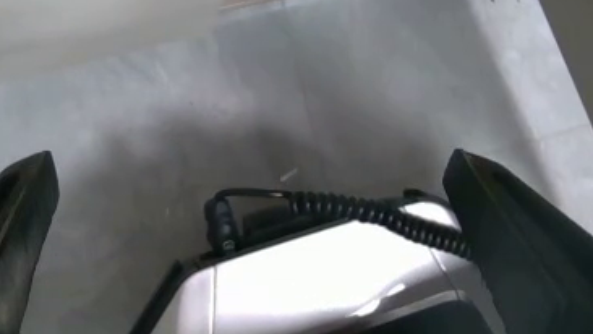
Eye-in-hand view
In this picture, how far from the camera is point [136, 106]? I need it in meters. 0.630 meters
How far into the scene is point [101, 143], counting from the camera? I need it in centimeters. 61.9 centimeters
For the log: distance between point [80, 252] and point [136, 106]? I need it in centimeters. 19.2 centimeters
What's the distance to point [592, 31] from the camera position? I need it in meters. 0.583 meters
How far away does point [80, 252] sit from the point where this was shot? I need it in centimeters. 61.6 centimeters
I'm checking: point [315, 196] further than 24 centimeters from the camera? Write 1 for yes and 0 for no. 1
